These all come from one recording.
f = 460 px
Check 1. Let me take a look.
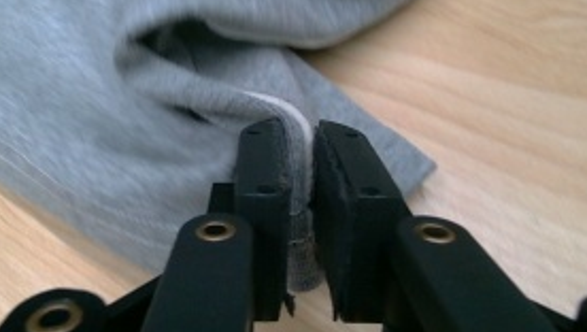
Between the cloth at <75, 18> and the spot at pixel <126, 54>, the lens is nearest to the spot at pixel <126, 54>.
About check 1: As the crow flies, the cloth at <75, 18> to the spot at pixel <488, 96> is 6.0 inches.
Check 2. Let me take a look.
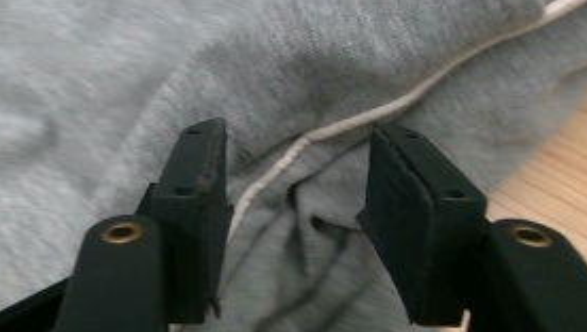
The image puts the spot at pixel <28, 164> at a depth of 5.4 inches.
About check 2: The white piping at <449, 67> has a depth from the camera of 4.5 inches.
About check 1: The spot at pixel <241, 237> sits 2.8 inches from the camera.
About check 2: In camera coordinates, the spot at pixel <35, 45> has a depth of 6.0 inches.
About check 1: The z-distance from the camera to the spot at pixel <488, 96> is 6.4 inches.
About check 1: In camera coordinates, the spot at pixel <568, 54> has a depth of 6.8 inches.
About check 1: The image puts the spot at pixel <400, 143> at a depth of 5.6 inches.
